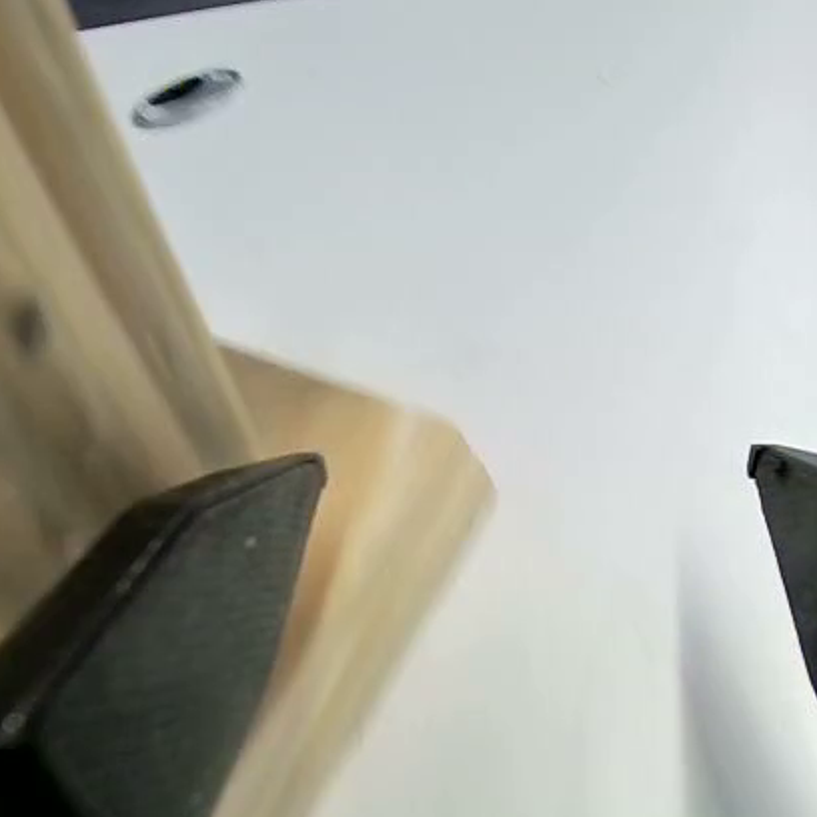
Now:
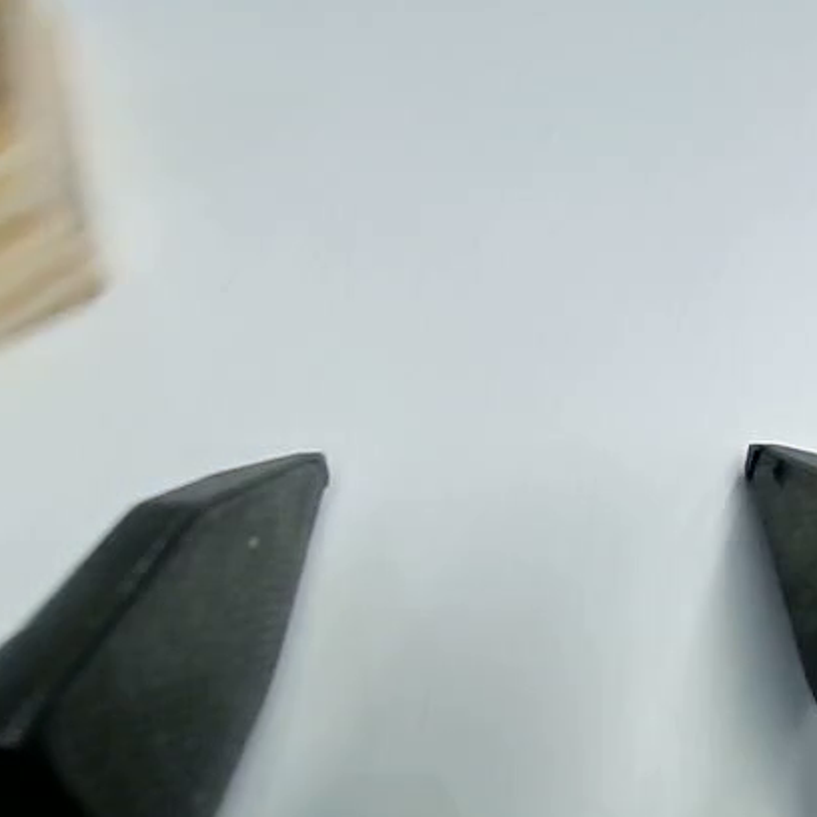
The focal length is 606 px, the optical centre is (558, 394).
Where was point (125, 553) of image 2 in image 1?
on the gripper
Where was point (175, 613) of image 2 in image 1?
on the gripper
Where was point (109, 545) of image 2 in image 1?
on the gripper
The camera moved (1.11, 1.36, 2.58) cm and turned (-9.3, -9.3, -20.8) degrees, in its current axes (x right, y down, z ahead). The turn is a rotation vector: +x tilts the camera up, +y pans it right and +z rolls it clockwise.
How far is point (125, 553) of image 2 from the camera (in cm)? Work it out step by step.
Match in image 1: it moves with the camera, so can't triangulate
Estimated depth: about 6.2 cm
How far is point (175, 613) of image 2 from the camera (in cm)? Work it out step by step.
Match in image 1: it moves with the camera, so can't triangulate
Estimated depth: about 6.3 cm
